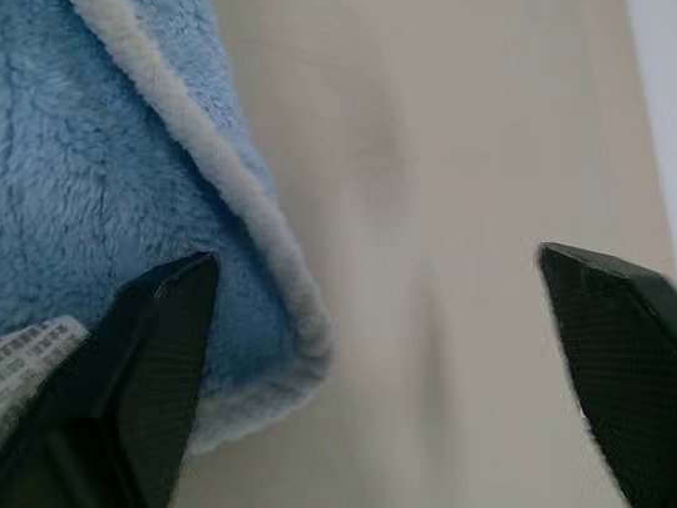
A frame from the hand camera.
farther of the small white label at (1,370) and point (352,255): point (352,255)
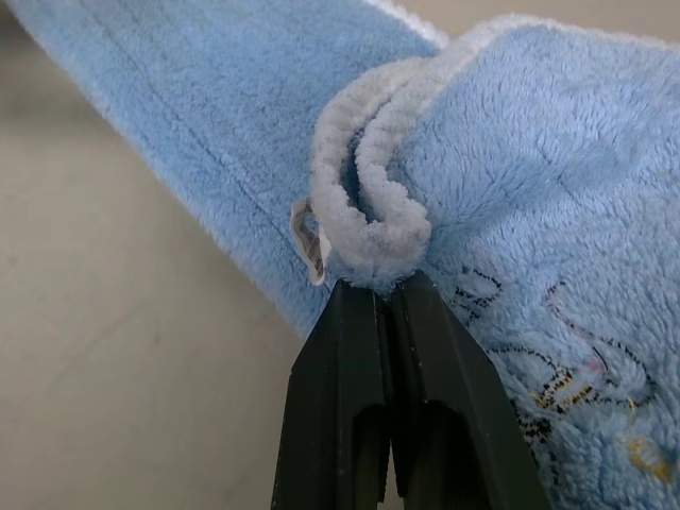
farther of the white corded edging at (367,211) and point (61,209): point (61,209)
